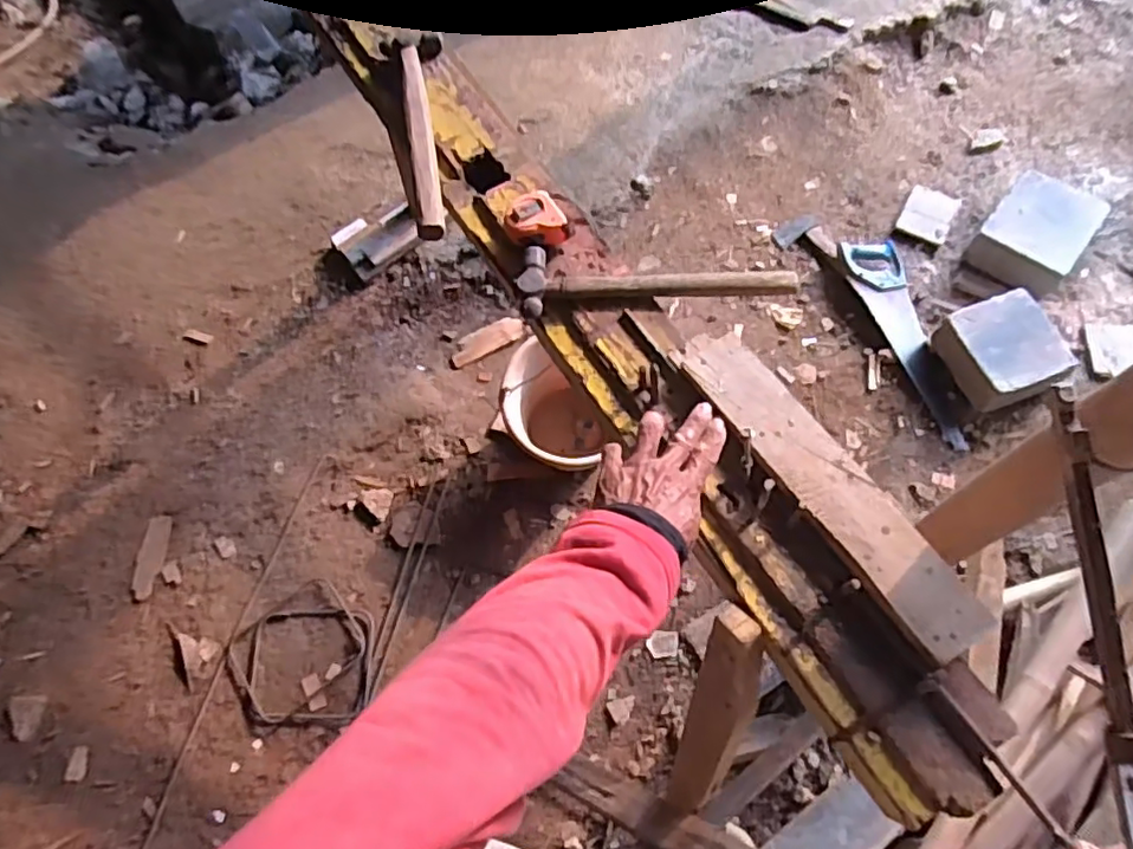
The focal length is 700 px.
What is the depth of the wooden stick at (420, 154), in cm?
80.5
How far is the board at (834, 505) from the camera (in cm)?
58.5
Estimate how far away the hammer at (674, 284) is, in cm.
69.9
